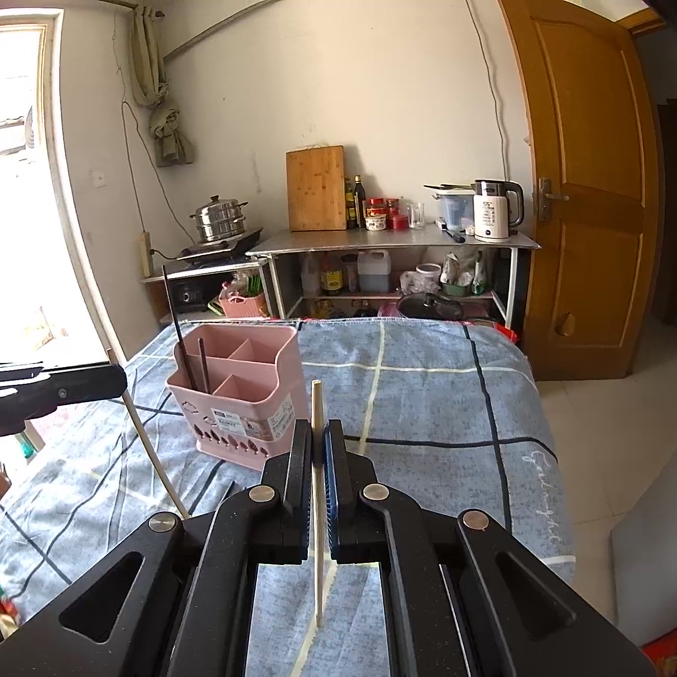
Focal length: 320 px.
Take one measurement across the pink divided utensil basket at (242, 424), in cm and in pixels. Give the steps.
Real size ≈ 16.8 cm
Edges: (234, 462), (241, 325)
Apparent size = √((241 - 234)² + (462 - 325)²) = 137 px
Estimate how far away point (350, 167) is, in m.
1.420
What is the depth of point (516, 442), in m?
0.310
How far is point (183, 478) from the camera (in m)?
0.352
